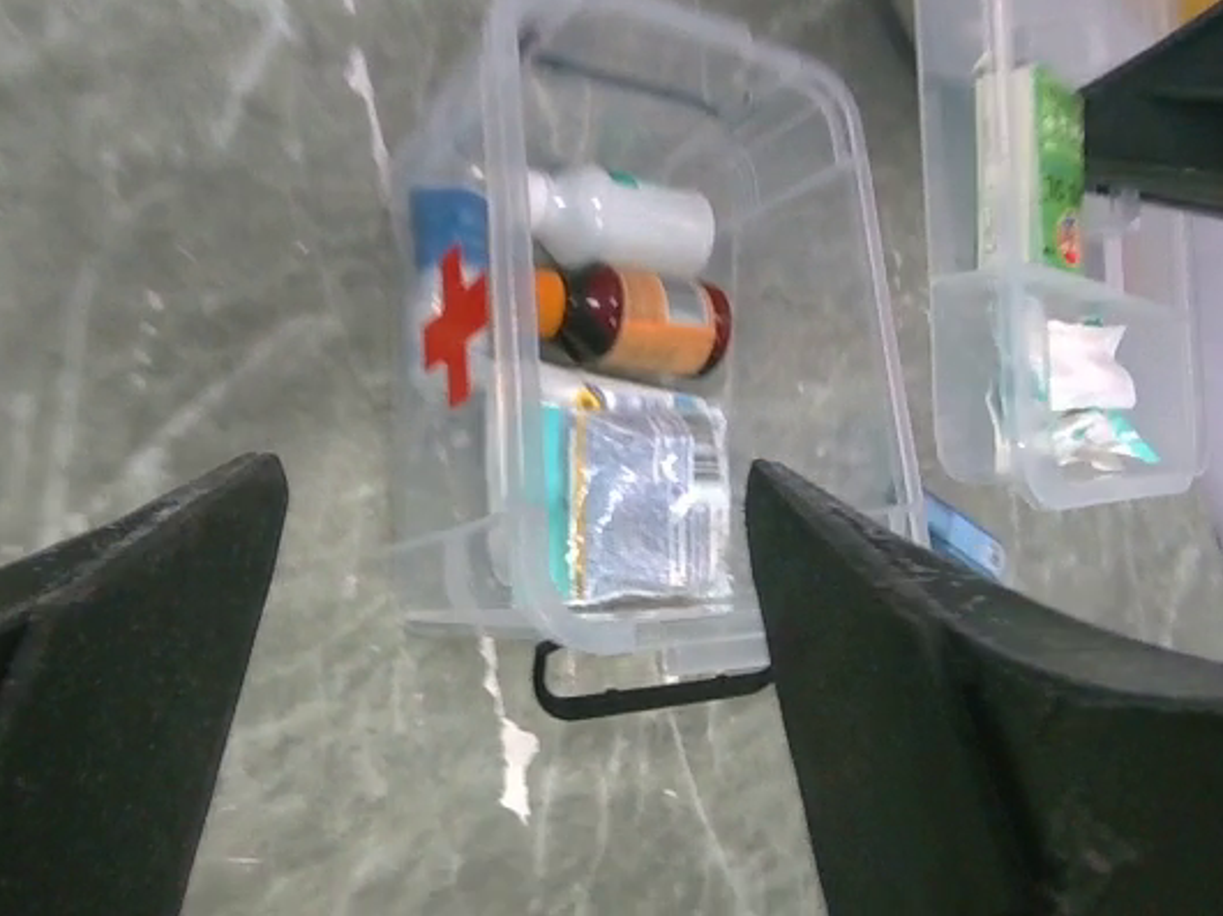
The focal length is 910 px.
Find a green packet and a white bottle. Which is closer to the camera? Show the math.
Green packet: at (1028, 192), depth: about 23.4 cm
White bottle: at (591, 215), depth: about 38.5 cm
Compare the depths: 23.4 < 38.5
Closer: green packet
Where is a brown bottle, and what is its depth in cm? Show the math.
Pixel: (633, 319)
Edges: (636, 369), (653, 273)
Size in pixels = sqrt((653 - 636)^2 + (369 - 273)^2) = 97 px
Physical size: about 4.2 cm
Distance from the camera = focal length * physical size / size in pixels = 910 * 4.2 / 97 = 39.4 cm
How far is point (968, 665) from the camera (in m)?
0.074
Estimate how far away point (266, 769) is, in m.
0.307
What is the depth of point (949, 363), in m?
0.245
